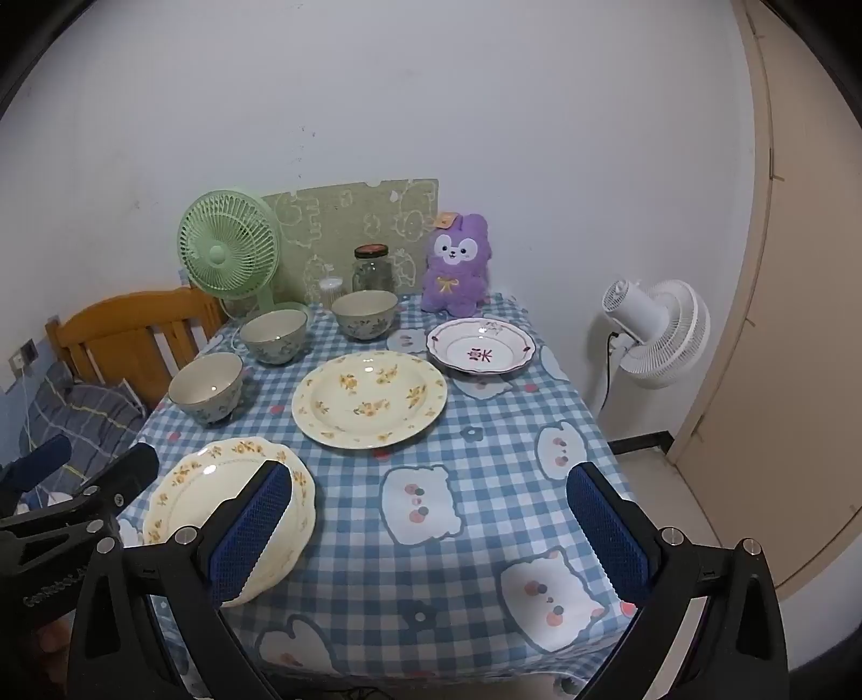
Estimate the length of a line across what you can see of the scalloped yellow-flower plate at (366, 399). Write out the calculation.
Real span ≈ 20.4 cm
Edges: (292, 399), (446, 399)
Span in the image = 446 - 292 = 154 px
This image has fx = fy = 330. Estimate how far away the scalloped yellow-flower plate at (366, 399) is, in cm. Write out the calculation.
Distance from the camera = focal length × real span / span in the image = 330 × 20.4 / 154 = 43.7 cm
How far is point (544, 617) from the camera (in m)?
0.213
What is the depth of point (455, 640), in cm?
20.4
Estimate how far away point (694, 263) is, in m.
0.755
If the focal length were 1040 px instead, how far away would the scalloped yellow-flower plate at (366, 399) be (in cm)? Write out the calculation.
Distance from the camera = focal length × real span / span in the image = 1040 × 20.4 / 154 = 137.8 cm
